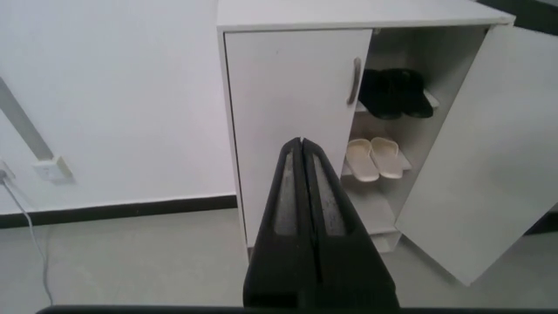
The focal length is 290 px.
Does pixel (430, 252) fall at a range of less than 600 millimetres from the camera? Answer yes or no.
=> no
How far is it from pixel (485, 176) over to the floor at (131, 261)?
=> about 1074 millimetres
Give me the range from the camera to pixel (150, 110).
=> about 821 millimetres
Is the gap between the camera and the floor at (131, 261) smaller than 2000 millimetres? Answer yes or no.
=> yes
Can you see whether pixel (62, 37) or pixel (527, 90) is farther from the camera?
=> pixel (62, 37)
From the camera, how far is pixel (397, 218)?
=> about 943 millimetres
